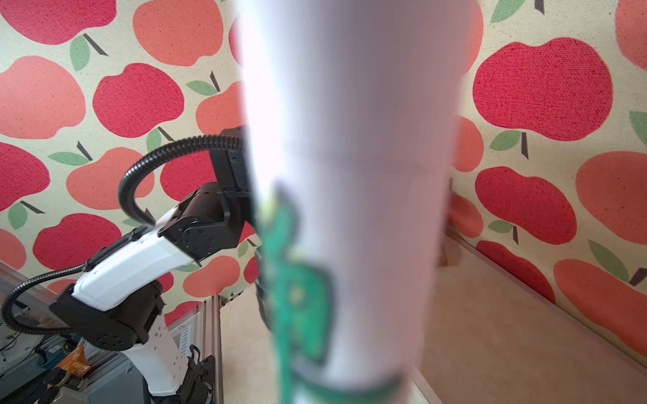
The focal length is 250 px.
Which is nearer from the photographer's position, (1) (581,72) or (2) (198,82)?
(1) (581,72)

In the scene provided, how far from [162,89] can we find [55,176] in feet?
1.04

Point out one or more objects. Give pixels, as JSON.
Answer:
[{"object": "blurred sheet", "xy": [350, 174]}]

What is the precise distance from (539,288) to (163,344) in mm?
796

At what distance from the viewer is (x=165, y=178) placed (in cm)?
69.4

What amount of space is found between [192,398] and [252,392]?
135 mm

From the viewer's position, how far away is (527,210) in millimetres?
463

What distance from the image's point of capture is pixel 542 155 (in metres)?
0.39

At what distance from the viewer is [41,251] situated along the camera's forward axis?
2.174ft

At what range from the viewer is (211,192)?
28.7 centimetres

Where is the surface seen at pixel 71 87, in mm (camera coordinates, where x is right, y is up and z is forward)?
(-549, 232, 550)

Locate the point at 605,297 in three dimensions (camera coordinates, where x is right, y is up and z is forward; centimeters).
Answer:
(48.6, -15.3, 40.9)

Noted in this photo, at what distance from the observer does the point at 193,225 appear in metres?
0.26

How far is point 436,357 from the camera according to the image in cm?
50.3

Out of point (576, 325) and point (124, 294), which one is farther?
point (576, 325)

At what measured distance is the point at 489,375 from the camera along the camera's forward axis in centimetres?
45.0

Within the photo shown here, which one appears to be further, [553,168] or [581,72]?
[553,168]

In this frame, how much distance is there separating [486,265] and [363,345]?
598 mm
